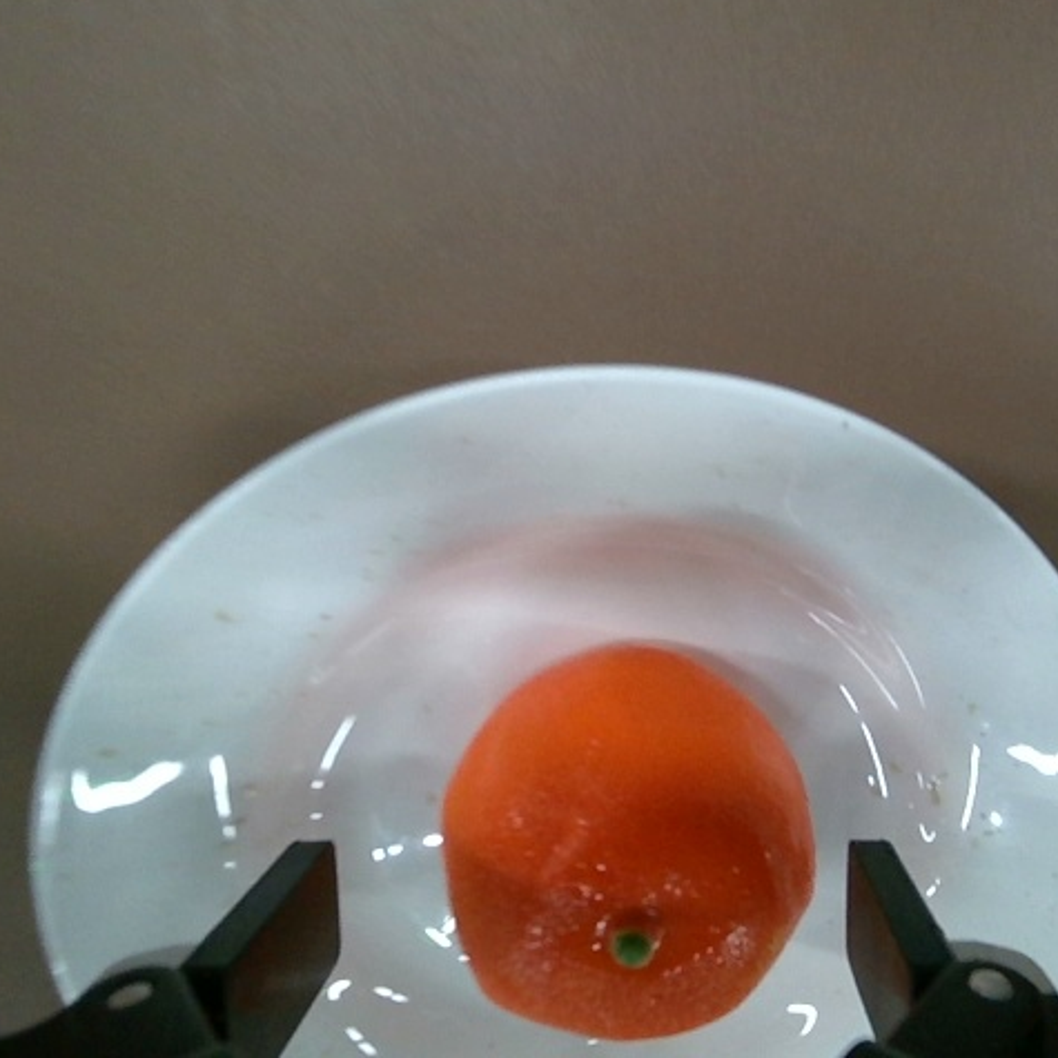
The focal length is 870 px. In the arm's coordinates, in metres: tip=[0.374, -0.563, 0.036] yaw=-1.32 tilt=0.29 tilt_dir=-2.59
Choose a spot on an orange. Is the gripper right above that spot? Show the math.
Orange: pixel (629, 836)
Spot straight below the gripper: (594, 859)
Error right in the picture ≈ 0.006 m
Error up in the picture ≈ 0.016 m
Picture right, in the arm's axes = (cos(yaw), sin(yaw)) = (cos(-1.32), sin(-1.32)) = (0.248, -0.969)
Picture up, in the arm's axes = (-sin(yaw), cos(yaw)) = (0.969, 0.248)
Move = error right * picture right + error up * picture up = 0.006 * (0.248, -0.969) + 0.016 * (0.969, 0.248) = (0.017, -0.002) m
New position = tip + move = (0.374, -0.563) + (0.017, -0.002) = (0.391, -0.565) m
Length of the move = sqrt(0.017^2 + (-0.002)^2) = 0.017 m
Lined up (within 0.02 m)? 0.017 < 0.02, so yes
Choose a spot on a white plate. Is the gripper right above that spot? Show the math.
White plate: pixel (288, 680)
Spot straight below the gripper: (594, 859)
Error right in the picture ≈ -0.062 m
Error up in the picture ≈ 0.025 m
Picture right, in the arm's axes = (cos(yaw), sin(yaw)) = (cos(-1.32), sin(-1.32)) = (0.248, -0.969)
Picture up, in the arm's axes = (-sin(yaw), cos(yaw)) = (0.969, 0.248)
Move = error right * picture right + error up * picture up = -0.062 * (0.248, -0.969) + 0.025 * (0.969, 0.248) = (0.009, 0.066) m
New position = tip + move = (0.374, -0.563) + (0.009, 0.066) = (0.383, -0.497) m
Length of the move = sqrt(0.009^2 + 0.066^2) = 0.067 m
Lined up (within 0.02 m)? 0.067 >= 0.02, so no
